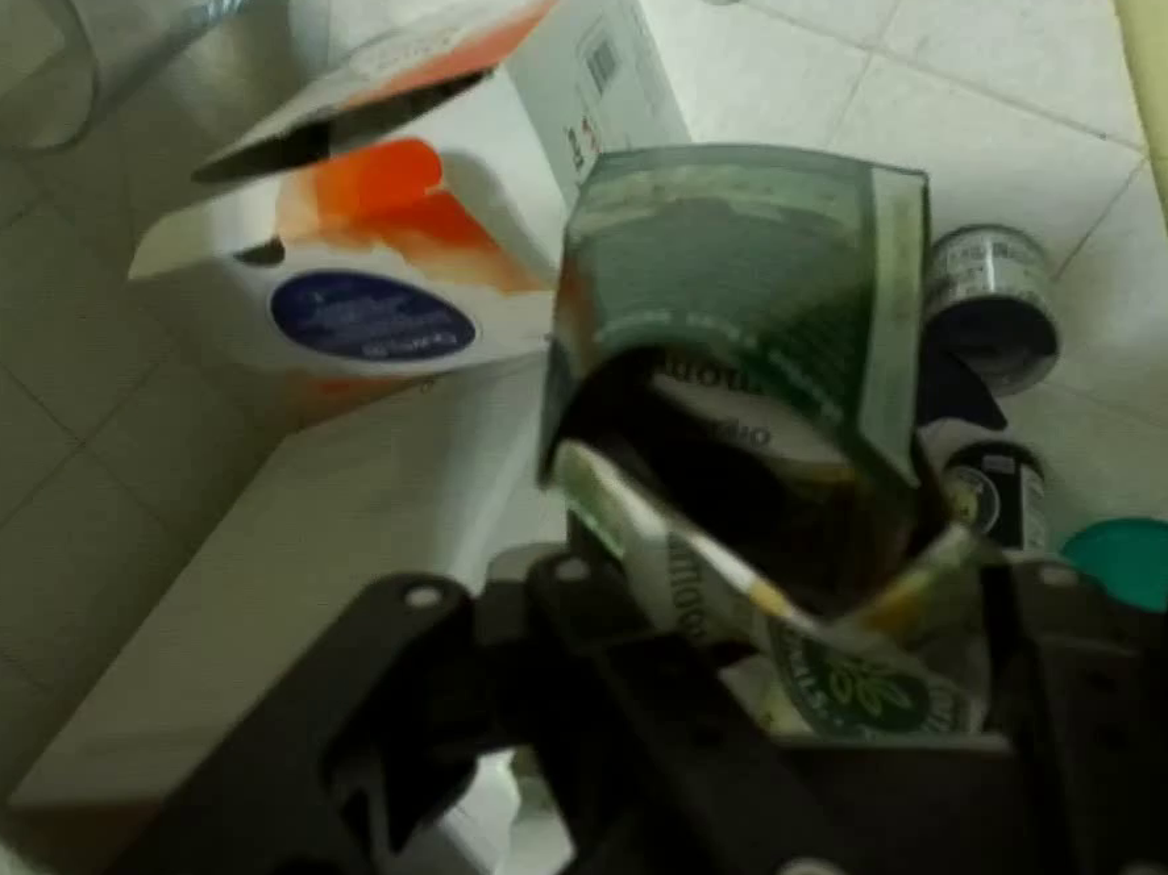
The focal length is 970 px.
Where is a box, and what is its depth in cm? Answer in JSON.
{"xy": [357, 269], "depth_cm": 28.7}
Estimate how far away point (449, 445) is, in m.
0.44
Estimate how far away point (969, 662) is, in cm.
13.3
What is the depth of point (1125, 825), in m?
0.07
